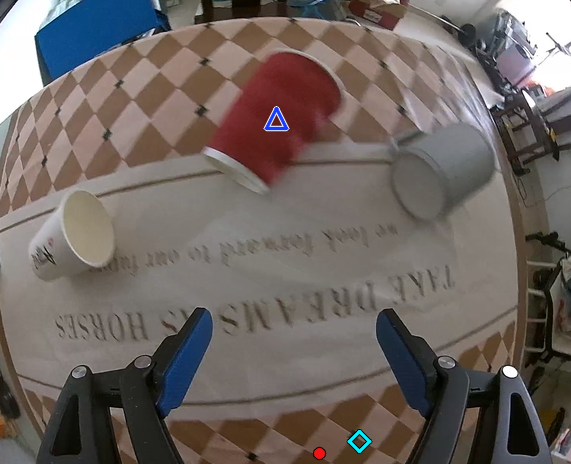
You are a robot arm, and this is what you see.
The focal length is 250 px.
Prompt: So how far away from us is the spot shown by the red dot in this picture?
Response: 19.3 cm

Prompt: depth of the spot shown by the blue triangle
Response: 16.5 cm

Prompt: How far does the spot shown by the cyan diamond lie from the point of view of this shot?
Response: 20.0 cm

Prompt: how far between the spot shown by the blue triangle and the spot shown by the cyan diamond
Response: 34.2 cm

